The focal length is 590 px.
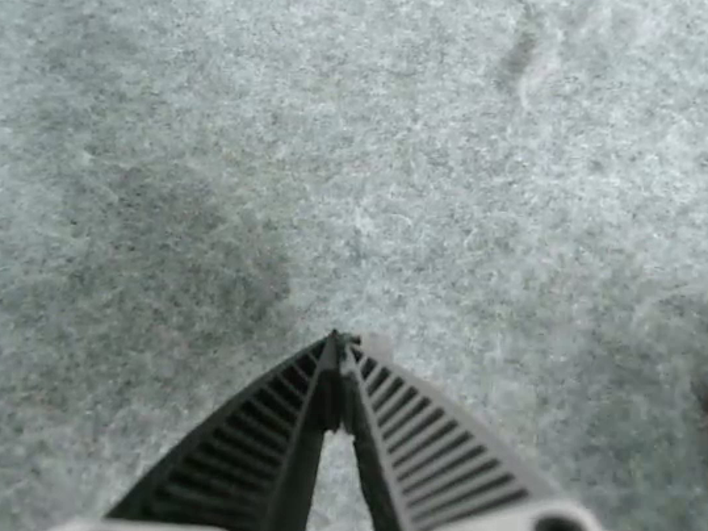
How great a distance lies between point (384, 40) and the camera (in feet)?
0.707

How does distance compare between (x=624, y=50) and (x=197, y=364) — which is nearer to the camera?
(x=197, y=364)

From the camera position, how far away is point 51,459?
15.9 centimetres

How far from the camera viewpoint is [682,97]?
0.718 ft

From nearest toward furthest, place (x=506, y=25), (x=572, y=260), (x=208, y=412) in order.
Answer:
(x=208, y=412)
(x=572, y=260)
(x=506, y=25)

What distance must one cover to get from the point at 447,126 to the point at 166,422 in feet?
0.427

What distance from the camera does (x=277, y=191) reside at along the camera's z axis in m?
0.191

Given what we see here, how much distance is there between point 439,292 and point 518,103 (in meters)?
0.079

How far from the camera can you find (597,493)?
16.6cm

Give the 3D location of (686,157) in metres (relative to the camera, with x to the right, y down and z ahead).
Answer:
(0.119, -0.039, 0.209)

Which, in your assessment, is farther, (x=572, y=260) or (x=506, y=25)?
(x=506, y=25)

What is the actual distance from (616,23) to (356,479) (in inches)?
7.67

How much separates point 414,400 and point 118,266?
11.2cm

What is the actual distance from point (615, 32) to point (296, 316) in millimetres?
166

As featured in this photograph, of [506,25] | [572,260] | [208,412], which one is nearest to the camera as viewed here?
[208,412]

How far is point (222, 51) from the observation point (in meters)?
0.208

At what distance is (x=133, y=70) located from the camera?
0.665ft

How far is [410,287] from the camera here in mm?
183

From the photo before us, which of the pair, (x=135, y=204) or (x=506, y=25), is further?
(x=506, y=25)

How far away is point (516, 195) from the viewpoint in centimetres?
19.7

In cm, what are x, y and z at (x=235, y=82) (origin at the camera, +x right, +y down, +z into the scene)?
(-4.0, -6.3, 20.4)

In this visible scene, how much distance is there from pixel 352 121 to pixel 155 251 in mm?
77

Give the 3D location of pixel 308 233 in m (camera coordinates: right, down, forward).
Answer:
(-0.014, -0.010, 0.187)
